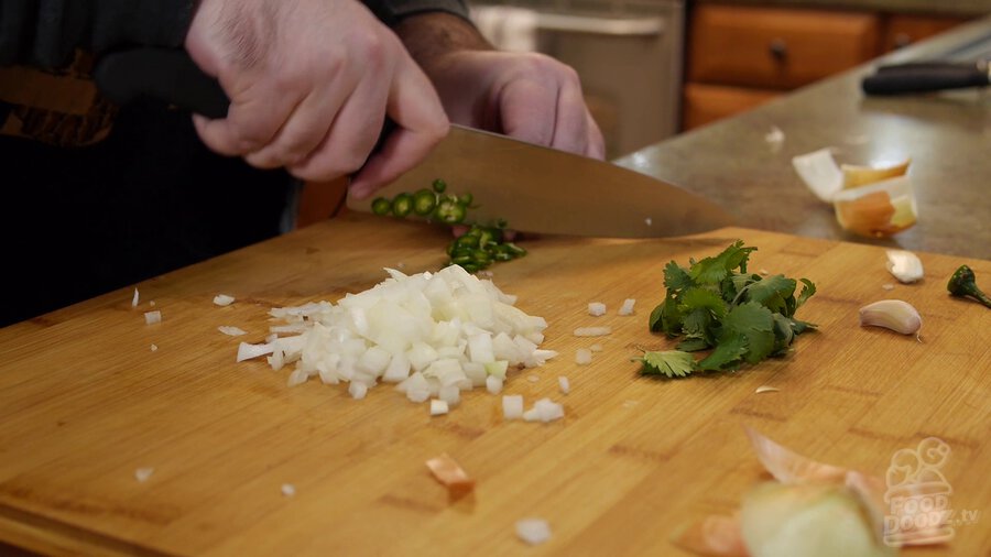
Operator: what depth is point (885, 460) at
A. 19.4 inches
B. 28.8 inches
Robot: B
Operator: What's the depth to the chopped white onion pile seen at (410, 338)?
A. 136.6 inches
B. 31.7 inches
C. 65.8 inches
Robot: B
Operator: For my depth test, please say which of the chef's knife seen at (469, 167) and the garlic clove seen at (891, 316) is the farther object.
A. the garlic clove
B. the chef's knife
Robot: B
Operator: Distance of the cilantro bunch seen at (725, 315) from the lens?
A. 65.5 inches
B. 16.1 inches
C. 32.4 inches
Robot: C
